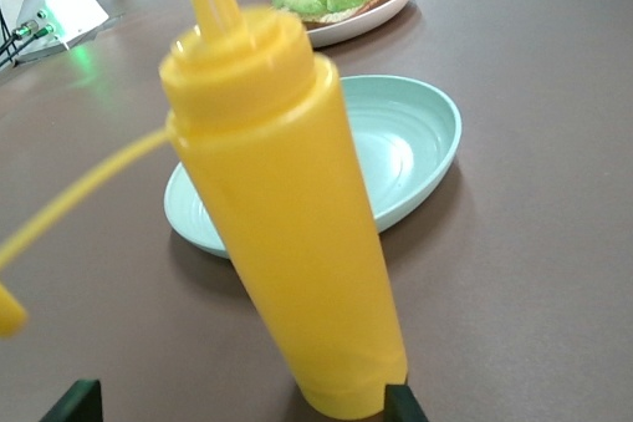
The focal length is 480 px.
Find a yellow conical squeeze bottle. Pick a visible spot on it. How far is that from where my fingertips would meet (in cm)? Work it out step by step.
Where the fingertips would meet: pixel (247, 394), depth ~ 16.4 cm
Yellow conical squeeze bottle: pixel (258, 126), depth ~ 10.9 cm
Ahead = object depth - fingertip depth = 10.9 - 16.4 = -5.5 cm
Right of the fingertips ~ 0.6 cm
Down from the fingertips ~ -8.1 cm
Distance = sqrt(ahead**2 + right**2 + down**2) = sqrt((-5.5)**2 + 0.6**2 + (-8.1)**2) = 9.8 cm
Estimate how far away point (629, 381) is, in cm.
17.2
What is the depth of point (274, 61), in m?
0.108
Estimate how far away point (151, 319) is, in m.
0.278
